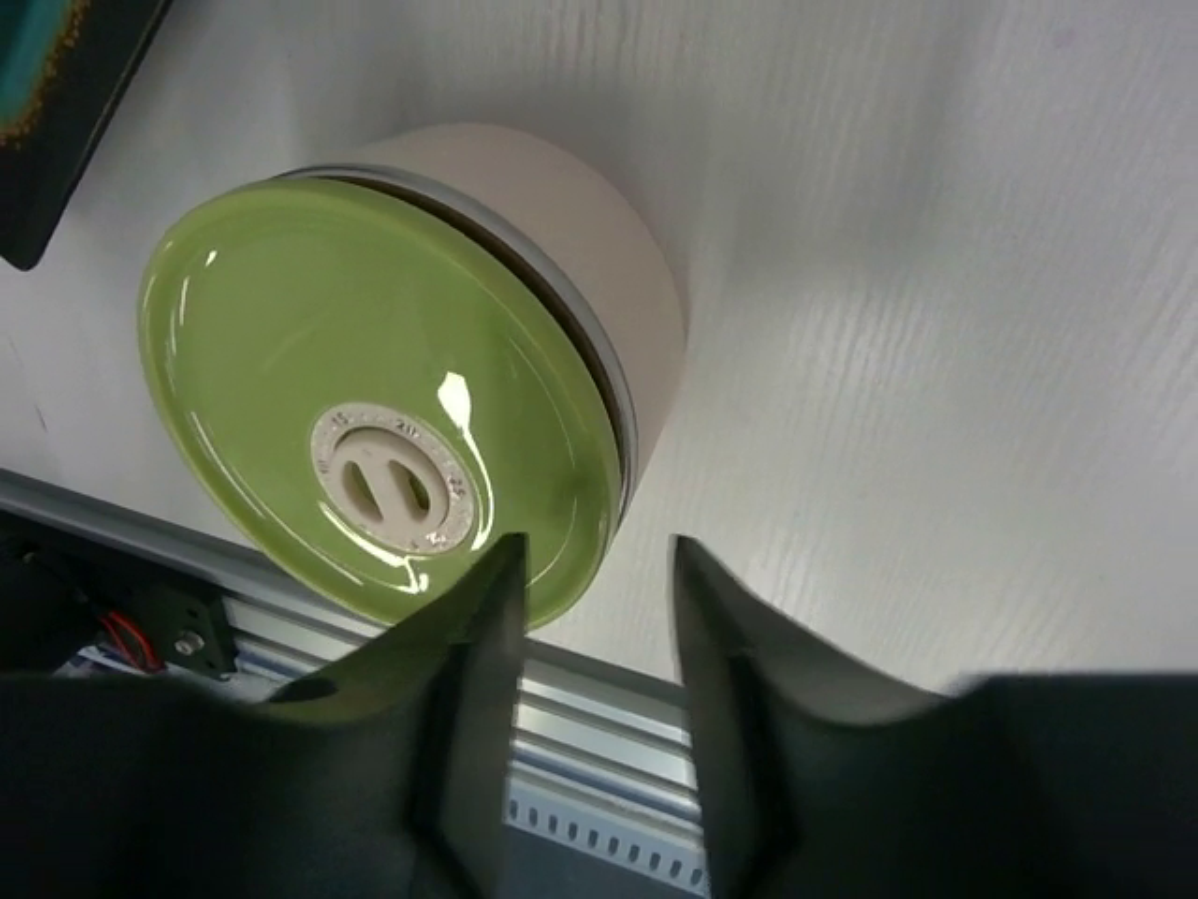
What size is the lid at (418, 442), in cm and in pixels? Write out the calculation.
Physical span: about 11.4 cm
Edges: (189, 213), (575, 600)
Span in pixels = sqrt((575 - 189)^2 + (600 - 213)^2) = 547 px
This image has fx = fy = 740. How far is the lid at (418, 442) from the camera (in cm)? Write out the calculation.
Distance from the camera = focal length * physical span / span in pixels = 740 * 11.4 / 547 = 15.4 cm
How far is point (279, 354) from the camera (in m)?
0.161
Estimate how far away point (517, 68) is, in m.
0.181
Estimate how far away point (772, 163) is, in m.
0.175
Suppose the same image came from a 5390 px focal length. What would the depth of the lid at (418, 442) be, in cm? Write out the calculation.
Distance from the camera = focal length * physical span / span in pixels = 5390 * 11.4 / 547 = 112.3 cm
